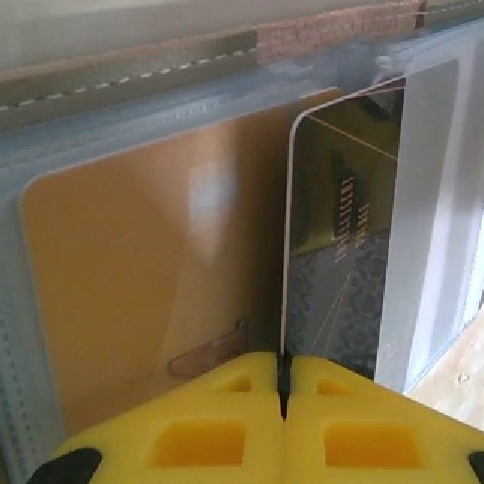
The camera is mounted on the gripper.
Scanning the image like a line of English text, which would you come to first, the gold card at <139, 257> or the dark card marked VIP at <335, 242>?
Answer:
the gold card
In which direction, rightward or leftward from the camera, would a sideways sweep of the gold card at <139, 257> bring it into contact with the dark card marked VIP at <335, 242>?
Answer:
rightward
